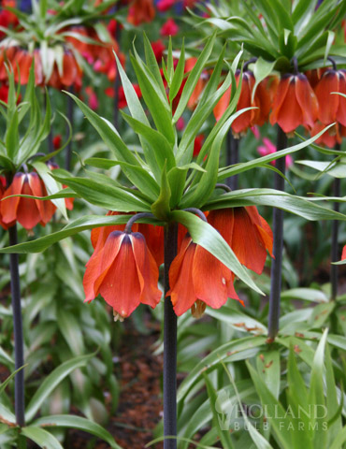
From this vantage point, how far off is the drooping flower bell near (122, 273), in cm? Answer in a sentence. The drooping flower bell near (122, 273) sits 61.3 cm from the camera.
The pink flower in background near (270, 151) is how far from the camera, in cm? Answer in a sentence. In this image, the depth of the pink flower in background near (270, 151) is roughly 147.7 cm.
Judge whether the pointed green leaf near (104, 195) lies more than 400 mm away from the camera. yes
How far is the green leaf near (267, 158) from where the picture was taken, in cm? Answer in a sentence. The camera sees the green leaf near (267, 158) at a depth of 62.4 cm.
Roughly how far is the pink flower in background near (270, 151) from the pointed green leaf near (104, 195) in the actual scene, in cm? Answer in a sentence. The distance of the pink flower in background near (270, 151) from the pointed green leaf near (104, 195) is about 88.2 cm.
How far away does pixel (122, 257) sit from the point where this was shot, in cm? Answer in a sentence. The z-distance from the camera to pixel (122, 257) is 61.1 cm.
